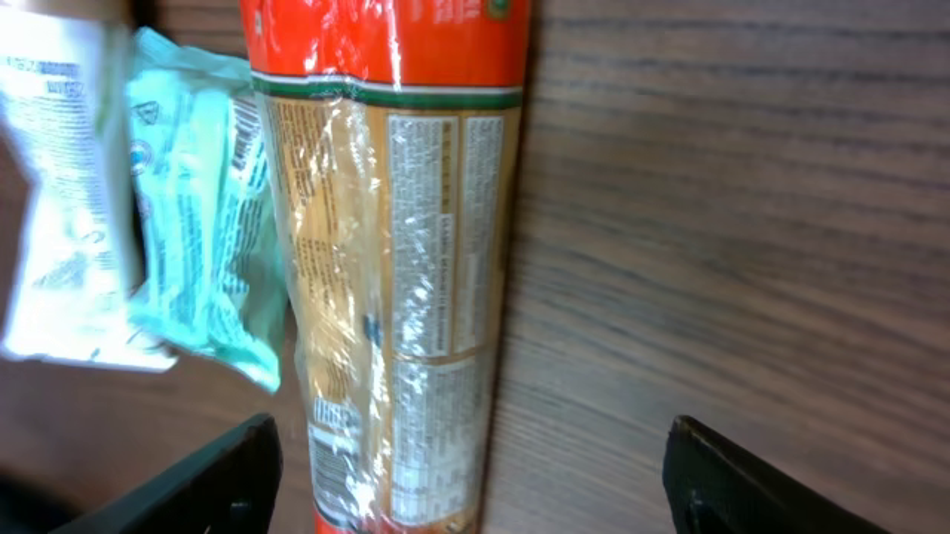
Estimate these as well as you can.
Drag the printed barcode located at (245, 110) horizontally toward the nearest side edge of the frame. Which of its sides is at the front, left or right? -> left
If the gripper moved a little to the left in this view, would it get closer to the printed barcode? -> yes
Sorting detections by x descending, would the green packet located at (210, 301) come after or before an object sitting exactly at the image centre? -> after
